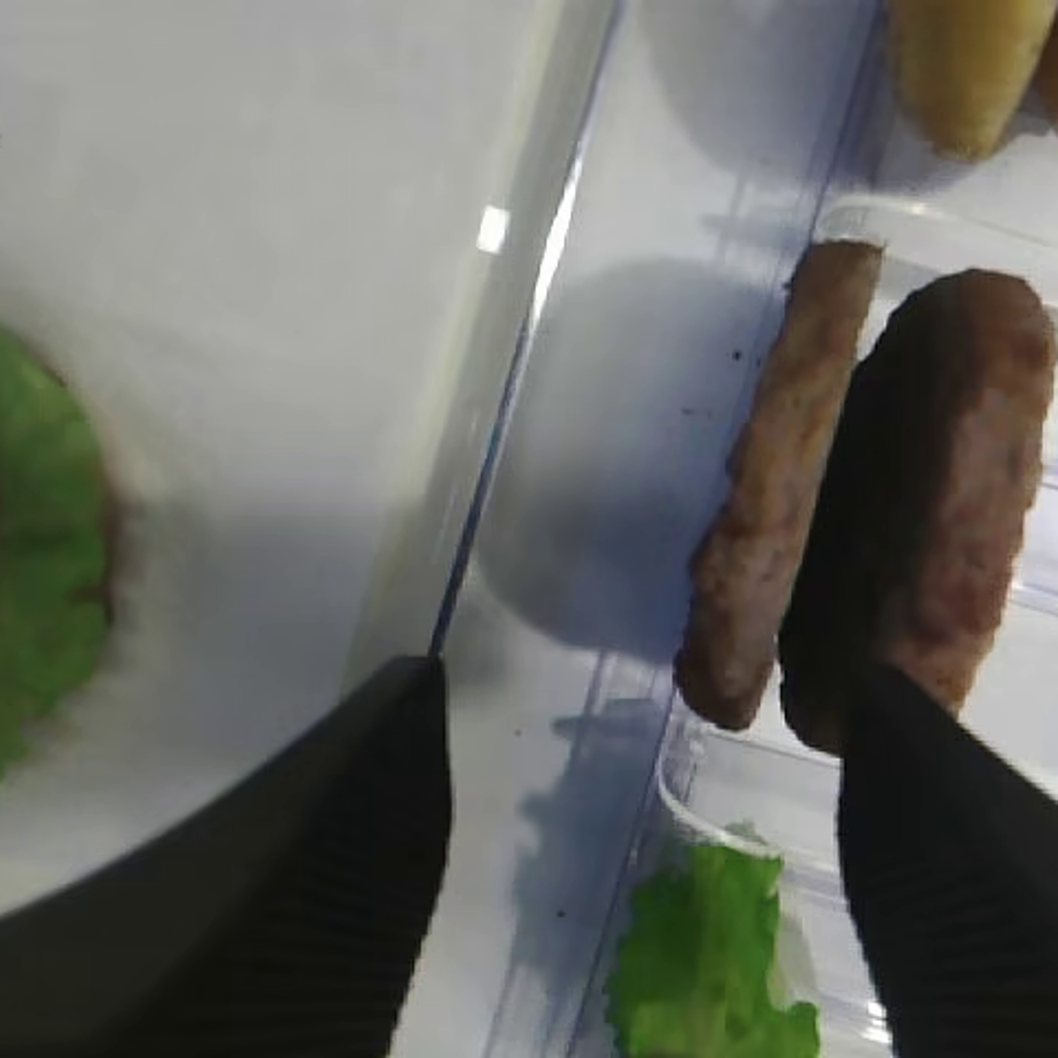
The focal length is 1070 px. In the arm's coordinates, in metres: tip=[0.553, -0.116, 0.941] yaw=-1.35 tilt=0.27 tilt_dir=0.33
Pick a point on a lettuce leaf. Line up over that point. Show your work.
Lettuce leaf: pixel (686, 990)
Going straight down, the gripper lands at: (671, 541)
Offset right in the picture ≈ 0.005 m
Offset up in the picture ≈ -0.088 m
Picture right, in the arm's axes = (cos(yaw), sin(yaw)) = (cos(-1.35), sin(-1.35)) = (0.219, -0.976)
Picture up, in the arm's axes = (-sin(yaw), cos(yaw)) = (0.976, 0.219)
Move = offset right · picture right + offset up · picture up = 0.005 · (0.219, -0.976) + (-0.088) · (0.976, 0.219) = (-0.085, -0.024) m
Goal = tip + move = (0.553, -0.116) + (-0.085, -0.024) = (0.468, -0.140) m
Length of the move = √((-0.085)² + (-0.024)²) = 0.088 m
Lined up before the move (within 0.02 m)? 0.088 ≥ 0.02, so no
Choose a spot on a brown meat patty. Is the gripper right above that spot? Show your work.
Brown meat patty: pixel (746, 560)
Going straight down, the gripper lands at: (671, 541)
Offset right in the picture ≈ 0.013 m
Offset up in the picture ≈ 0.011 m
Picture right, in the arm's axes = (cos(yaw), sin(yaw)) = (cos(-1.35), sin(-1.35)) = (0.219, -0.976)
Picture up, in the arm's axes = (-sin(yaw), cos(yaw)) = (0.976, 0.219)
Move = offset right · picture right + offset up · picture up = 0.013 · (0.219, -0.976) + 0.011 · (0.976, 0.219) = (0.014, -0.010) m
Goal = tip + move = (0.553, -0.116) + (0.014, -0.010) = (0.567, -0.126) m
Length of the move = √(0.014² + (-0.010)²) = 0.017 m
Lined up (within 0.02 m)? 0.017 < 0.02, so yes
